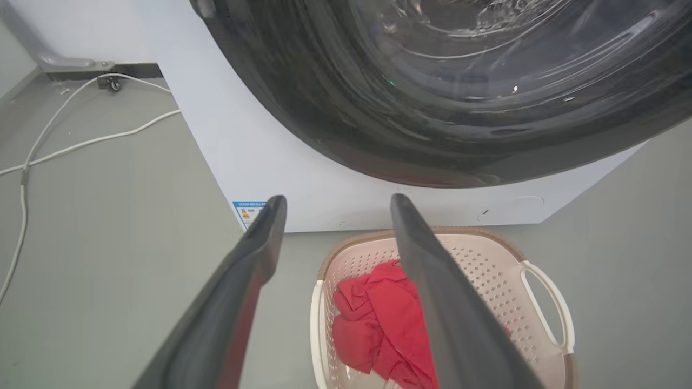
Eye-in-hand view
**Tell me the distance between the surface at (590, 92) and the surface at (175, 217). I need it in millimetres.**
Roughly 704 millimetres.

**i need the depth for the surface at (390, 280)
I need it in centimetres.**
Roughly 44.5 centimetres.

